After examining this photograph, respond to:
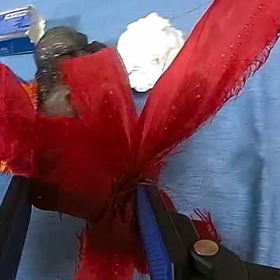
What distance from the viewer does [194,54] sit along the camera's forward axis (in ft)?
0.385

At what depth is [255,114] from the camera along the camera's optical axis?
0.222 metres

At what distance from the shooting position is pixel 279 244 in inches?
6.64

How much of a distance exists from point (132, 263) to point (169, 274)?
44 mm

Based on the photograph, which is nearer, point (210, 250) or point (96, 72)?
point (210, 250)

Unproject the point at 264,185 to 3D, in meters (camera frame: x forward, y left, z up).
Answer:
(0.191, -0.077, -0.029)

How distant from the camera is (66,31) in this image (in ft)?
0.907

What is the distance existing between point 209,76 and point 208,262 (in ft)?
0.214

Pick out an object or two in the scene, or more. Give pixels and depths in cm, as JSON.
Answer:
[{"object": "red ribbon bow", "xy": [116, 116], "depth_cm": 11.4}]

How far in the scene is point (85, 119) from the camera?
0.371 ft

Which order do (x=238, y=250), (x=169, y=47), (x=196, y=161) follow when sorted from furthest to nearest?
(x=169, y=47) > (x=196, y=161) > (x=238, y=250)

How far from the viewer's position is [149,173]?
0.120 metres

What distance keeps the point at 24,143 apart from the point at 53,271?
0.116m

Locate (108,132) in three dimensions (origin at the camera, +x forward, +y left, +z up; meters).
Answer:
(0.114, 0.011, 0.002)

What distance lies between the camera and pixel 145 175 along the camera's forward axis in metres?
0.120

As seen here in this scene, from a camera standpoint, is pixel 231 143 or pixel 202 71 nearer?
pixel 202 71

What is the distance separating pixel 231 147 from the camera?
0.702ft
